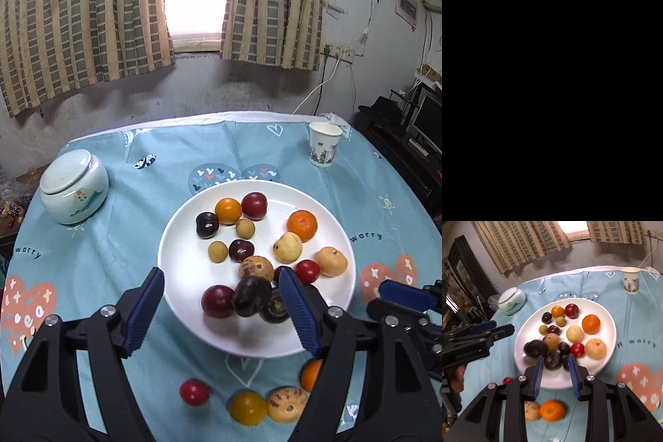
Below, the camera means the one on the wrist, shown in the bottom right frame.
Input: Check whether the distance from the camera to the plate at pixel (592, 370) exceeds 350 millimeters. Answer yes or no.
Output: No.
Input: Check whether the distance from the camera to the orange at pixel (552, 410) exceeds 59 millimeters. Answer yes or no.
Output: Yes.
Input: Check whether the distance from the camera to the spot at pixel (567, 309) exceeds 700 millimeters. Answer yes or no.
Output: No.
Input: Check whether the distance from the camera to the spot at pixel (629, 384) exceeds 64 millimeters. Answer yes or no.
Output: Yes.
Input: Check whether the distance from the camera to the speckled fruit at pixel (531, 410) exceeds 70 millimeters. Answer yes or no.
Output: Yes.
Input: Check whether the distance from the camera to the spot at pixel (549, 368) exceeds 300 millimeters. Answer yes or no.
Output: No.
Input: I'd like to know which is nearer the camera: the spot at pixel (620, 289) or the spot at pixel (618, 263). Use a full sentence.
Output: The spot at pixel (620, 289) and the spot at pixel (618, 263) differ in depth, and the closer of them is the spot at pixel (620, 289).
